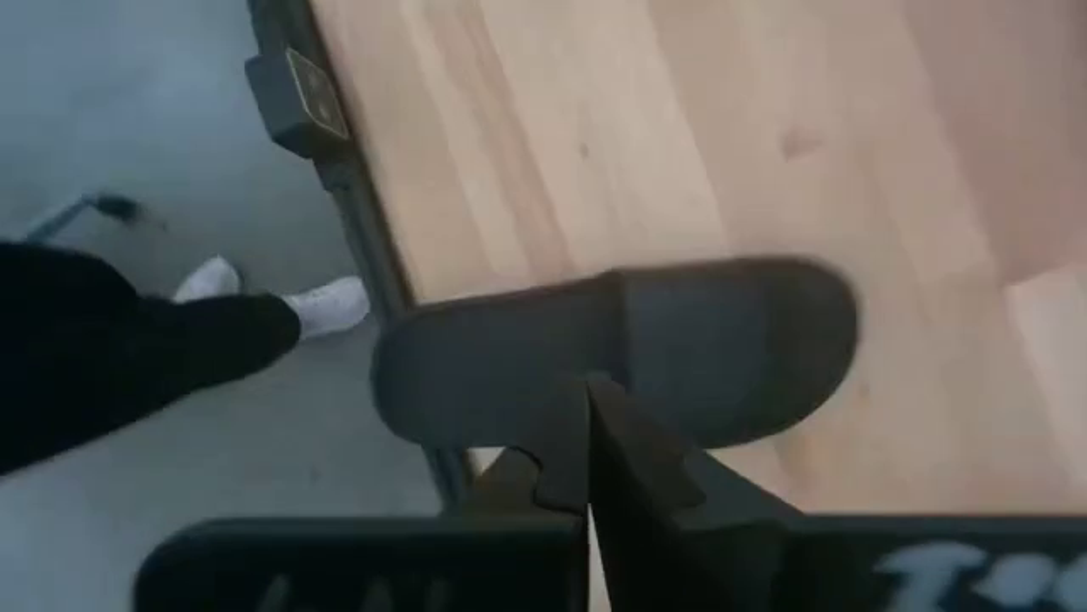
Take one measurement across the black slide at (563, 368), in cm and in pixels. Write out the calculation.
True size: about 26.8 cm
Opposite edges: (373, 387), (857, 340)
Size in the image = sqrt((857 - 373)^2 + (387 - 340)^2) = 486 px
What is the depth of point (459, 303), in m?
0.315
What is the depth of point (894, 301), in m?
0.327
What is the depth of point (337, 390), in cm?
119.4
